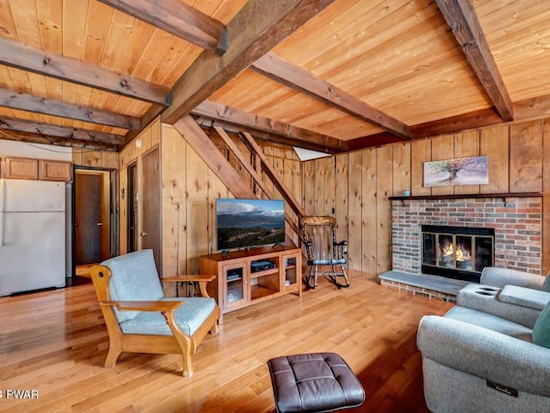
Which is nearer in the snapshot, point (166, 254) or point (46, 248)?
point (166, 254)

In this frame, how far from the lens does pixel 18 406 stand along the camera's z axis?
5.44ft

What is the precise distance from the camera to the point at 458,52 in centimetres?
208

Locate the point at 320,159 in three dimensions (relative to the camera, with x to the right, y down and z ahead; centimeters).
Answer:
(98, -100, 543)

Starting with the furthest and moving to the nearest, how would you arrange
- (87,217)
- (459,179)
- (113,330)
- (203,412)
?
(87,217)
(459,179)
(113,330)
(203,412)

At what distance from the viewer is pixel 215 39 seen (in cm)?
177

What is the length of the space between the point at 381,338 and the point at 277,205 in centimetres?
205

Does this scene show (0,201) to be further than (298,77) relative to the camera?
Yes

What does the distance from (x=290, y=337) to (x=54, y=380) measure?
1.86 metres

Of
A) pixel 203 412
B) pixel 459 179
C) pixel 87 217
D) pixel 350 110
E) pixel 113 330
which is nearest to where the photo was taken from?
pixel 203 412

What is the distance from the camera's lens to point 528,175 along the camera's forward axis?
3146 millimetres

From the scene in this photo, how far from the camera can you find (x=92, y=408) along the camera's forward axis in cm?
163

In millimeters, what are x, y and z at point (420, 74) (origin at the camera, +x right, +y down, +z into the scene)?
(1393, -1264, 2442)

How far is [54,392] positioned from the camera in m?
1.78

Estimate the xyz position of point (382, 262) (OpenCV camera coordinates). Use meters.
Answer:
(1.88, 0.97, 4.45)

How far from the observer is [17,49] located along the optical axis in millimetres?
1964

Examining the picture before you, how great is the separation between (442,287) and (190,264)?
132 inches

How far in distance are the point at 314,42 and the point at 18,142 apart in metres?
5.02

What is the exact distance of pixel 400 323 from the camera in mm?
2750

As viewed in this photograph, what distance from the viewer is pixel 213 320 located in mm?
2403

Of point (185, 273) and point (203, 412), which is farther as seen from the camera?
point (185, 273)

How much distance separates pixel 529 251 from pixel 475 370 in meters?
2.75

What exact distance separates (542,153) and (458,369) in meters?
3.14
